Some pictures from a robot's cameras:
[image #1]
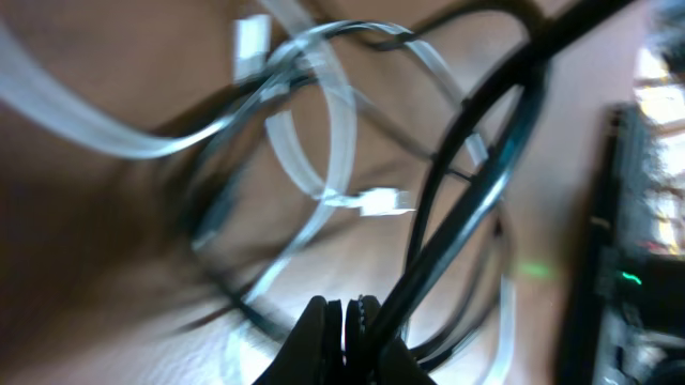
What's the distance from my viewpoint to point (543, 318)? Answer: It's about 26.8 centimetres away.
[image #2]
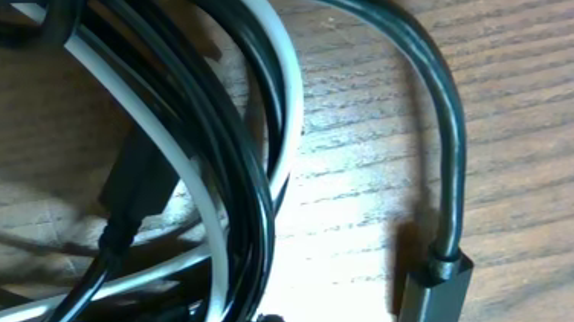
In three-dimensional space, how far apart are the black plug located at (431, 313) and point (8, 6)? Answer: My estimate is 11.8 centimetres.
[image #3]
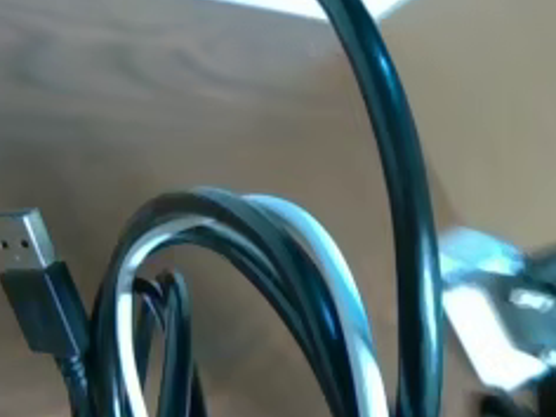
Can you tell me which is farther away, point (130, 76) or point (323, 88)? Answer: Point (323, 88) is farther.
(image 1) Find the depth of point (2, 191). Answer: It's 11.4 centimetres away.
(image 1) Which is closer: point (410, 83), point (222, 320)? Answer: It looks like point (222, 320) is nearer.
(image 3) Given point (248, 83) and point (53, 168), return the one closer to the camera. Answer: The nearer one is point (53, 168).
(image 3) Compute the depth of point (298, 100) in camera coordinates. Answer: The camera is 78.5 centimetres from point (298, 100).
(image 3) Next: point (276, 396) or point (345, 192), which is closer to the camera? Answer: Point (276, 396), I think.
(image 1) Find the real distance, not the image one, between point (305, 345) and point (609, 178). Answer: Estimated: 38.1 centimetres.
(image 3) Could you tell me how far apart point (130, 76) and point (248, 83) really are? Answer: It comes to 15.3 centimetres.
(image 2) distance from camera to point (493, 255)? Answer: Roughly 14.0 centimetres from the viewpoint.
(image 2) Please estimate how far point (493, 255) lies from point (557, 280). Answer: It comes to 2.4 centimetres.
